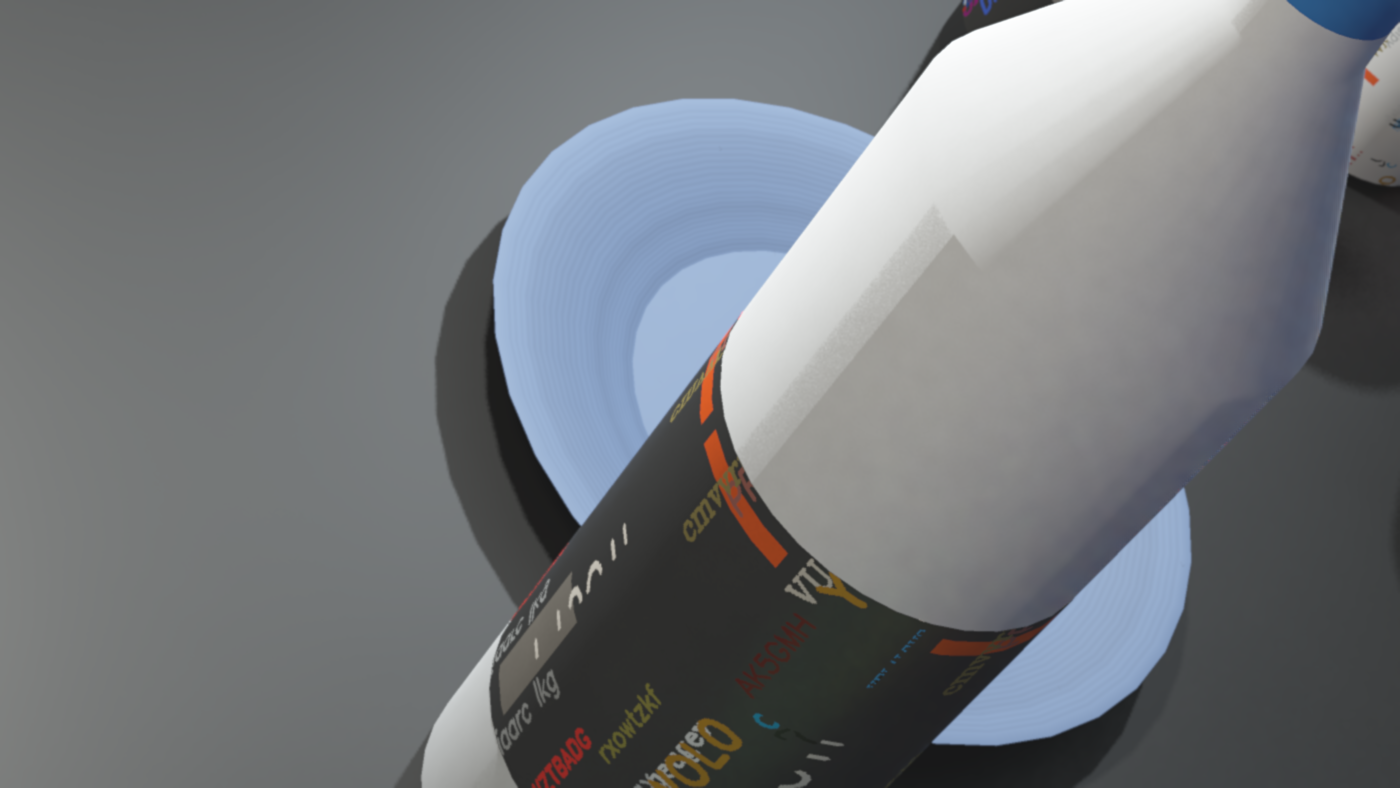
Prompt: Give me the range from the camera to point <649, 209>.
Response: 32 inches

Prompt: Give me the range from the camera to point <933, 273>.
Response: 20 inches

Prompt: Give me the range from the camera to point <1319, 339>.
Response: 37 inches

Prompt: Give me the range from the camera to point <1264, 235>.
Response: 20 inches

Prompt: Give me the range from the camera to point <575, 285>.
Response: 31 inches

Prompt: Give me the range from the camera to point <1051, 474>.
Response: 21 inches

